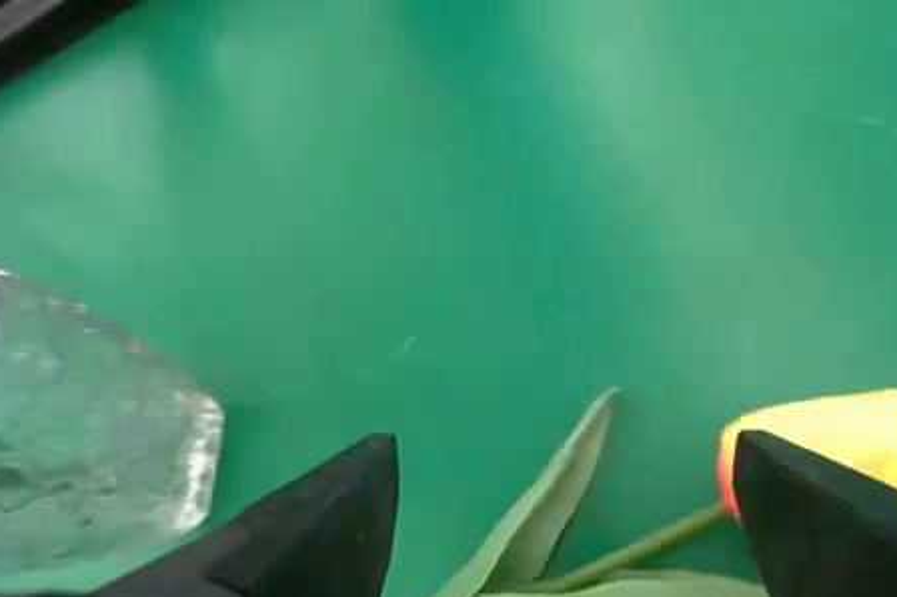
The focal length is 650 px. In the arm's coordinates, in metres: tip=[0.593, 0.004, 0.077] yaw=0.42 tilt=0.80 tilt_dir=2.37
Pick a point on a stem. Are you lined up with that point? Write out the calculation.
Stem: at (663, 539)
Spot straight below the gripper: (636, 521)
Gap right in the image ≈ 0.006 m
Gap up in the image ≈ -0.005 m
Image right, in the arm's axes = (cos(yaw), sin(yaw)) = (cos(0.42), sin(0.42)) = (0.913, 0.408)
Image up, in the arm's axes = (-sin(yaw), cos(yaw)) = (-0.408, 0.913)
Move = gap right * image right + gap up * image up = 0.006 * (0.913, 0.408) + (-0.005) * (-0.408, 0.913) = (0.008, -0.002) m
Target = tip + move = (0.593, 0.004) + (0.008, -0.002) = (0.601, 0.002) m
Distance to move = sqrt(0.008^2 + (-0.002)^2) = 0.008 m
Lined up (within 0.02 m)? 0.008 < 0.02, so yes
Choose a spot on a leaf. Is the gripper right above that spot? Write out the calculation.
Leaf: at (511, 557)
Spot straight below the gripper: (636, 521)
Gap right in the image ≈ -0.034 m
Gap up in the image ≈ -0.009 m
Image right, in the arm's axes = (cos(yaw), sin(yaw)) = (cos(0.42), sin(0.42)) = (0.913, 0.408)
Image up, in the arm's axes = (-sin(yaw), cos(yaw)) = (-0.408, 0.913)
Move = gap right * image right + gap up * image up = -0.034 * (0.913, 0.408) + (-0.009) * (-0.408, 0.913) = (-0.027, -0.022) m
Target = tip + move = (0.593, 0.004) + (-0.027, -0.022) = (0.566, -0.018) m
Distance to move = sqrt((-0.027)^2 + (-0.022)^2) = 0.035 m
Lined up (within 0.02 m)? 0.035 >= 0.02, so no
